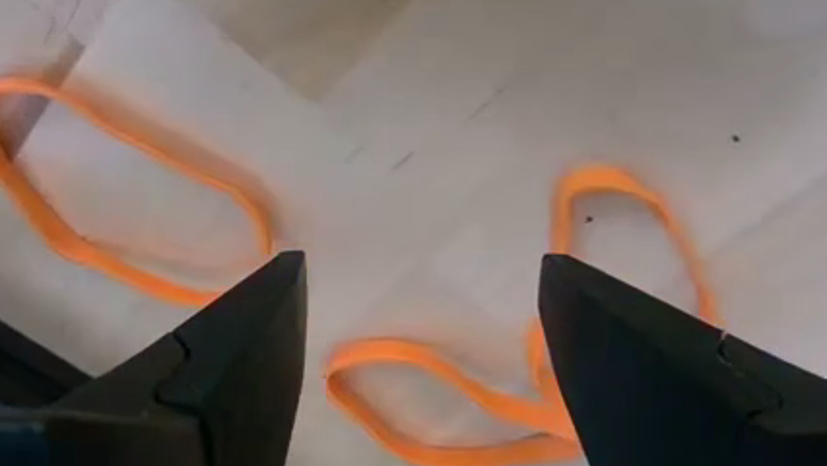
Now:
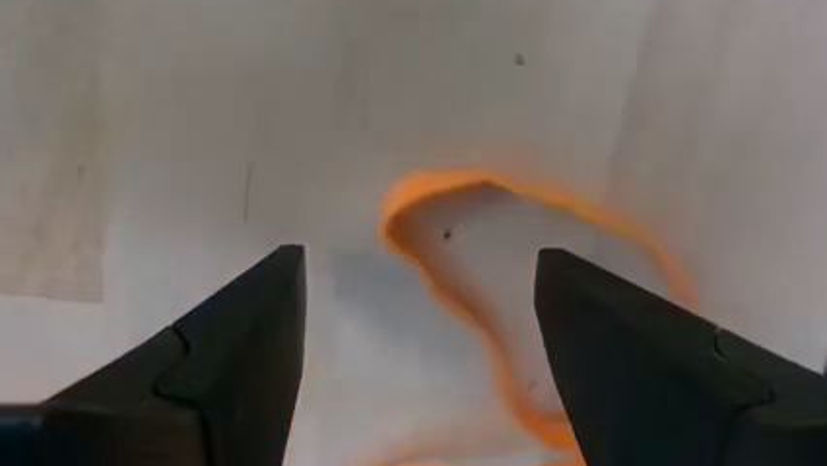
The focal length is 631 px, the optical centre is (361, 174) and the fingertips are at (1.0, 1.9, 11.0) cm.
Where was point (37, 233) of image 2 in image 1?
[310, 23]
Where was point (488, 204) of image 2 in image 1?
[630, 213]
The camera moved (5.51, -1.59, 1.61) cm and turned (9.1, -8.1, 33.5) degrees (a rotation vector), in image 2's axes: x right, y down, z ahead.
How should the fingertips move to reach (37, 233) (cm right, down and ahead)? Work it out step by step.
Match in image 1: (310, 23)
Lens distortion: small
Corrected for the turn = (310, 23) rotated by (-9.1, 8.1, -33.5) degrees = (350, 148)
Disparity in x = 350 − 37 = 313 px
Pixels from centre = 350 − 361 = -11 px
Depth = (focal length × move right − pixels from centre × move ahead) / disparity = (631 × 5.51 − (-11) × 1.61) / 313 = (3476.81 − (-17.71)) / 313 = 3494.52 / 313 = 11.2 cm
Right of the camera = (x − centre x) × depth / focal length = (37 − 361) × 11.2 / 631 = -5.8 cm
Down from the camera = (y − centre y) × depth / focal length = (233 − 174) × 11.2 / 631 = 1.0 cm
Offset = (right, down, depth) − fingertips = (-5.8, 1.0, 11.2) − (1.0, 1.9, 11.0) = (-6.8, -0.9, 0.2) cm
Between the fingers? no
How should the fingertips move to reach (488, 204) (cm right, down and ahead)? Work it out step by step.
Match in image 1: (630, 213)
Lens distortion: small
Corrected for the turn = (630, 213) rotated by (-9.1, 8.1, -33.5) degrees = (743, 121)
Disparity in x = 743 − 488 = 255 px
Pixels from centre = 743 − 361 = 382 px
Depth = (focal length × move right − pixels from centre × move ahead) / disparity = (631 × 5.51 − 382 × 1.61) / 255 = (3476.81 − 615.02) / 255 = 2861.79 / 255 = 11.2 cm
Right of the camera = (x − centre x) × depth / focal length = (488 − 361) × 11.2 / 631 = 2.3 cm
Down from the camera = (y − centre y) × depth / focal length = (204 − 174) × 11.2 / 631 = 0.5 cm
Offset = (right, down, depth) − fingertips = (2.3, 0.5, 11.2) − (1.0, 1.9, 11.0) = (1.3, -1.4, 0.2) cm
Between the fingers? maybe
